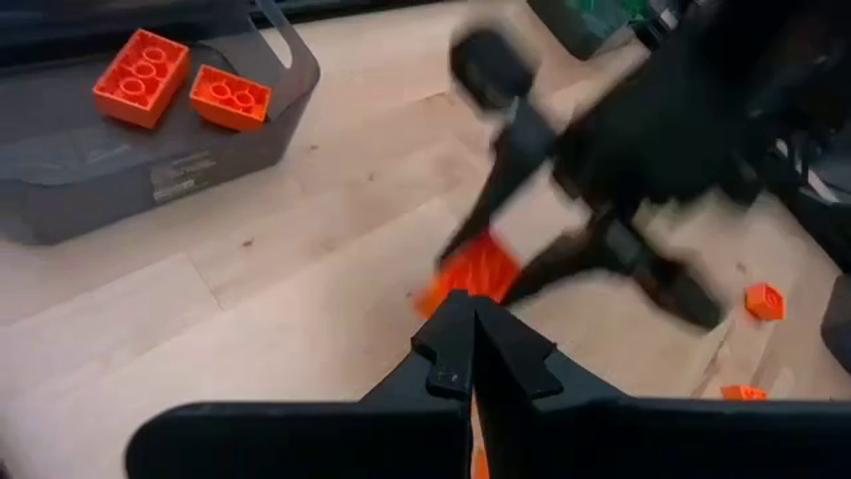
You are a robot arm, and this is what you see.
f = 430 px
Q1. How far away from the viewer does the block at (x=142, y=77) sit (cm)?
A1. 28.6 cm

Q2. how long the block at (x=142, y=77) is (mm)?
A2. 67 mm

